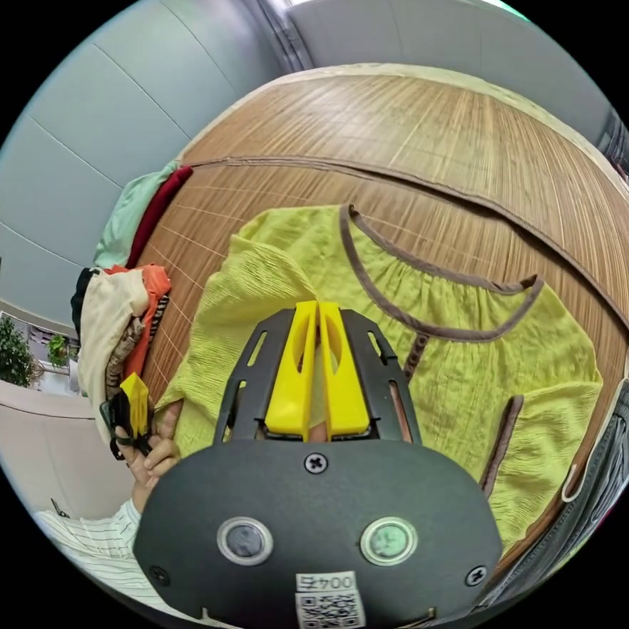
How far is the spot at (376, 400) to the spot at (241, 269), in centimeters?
22.5 cm
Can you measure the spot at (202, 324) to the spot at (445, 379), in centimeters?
30.7 cm
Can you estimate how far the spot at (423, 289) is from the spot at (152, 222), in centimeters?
71.6 cm
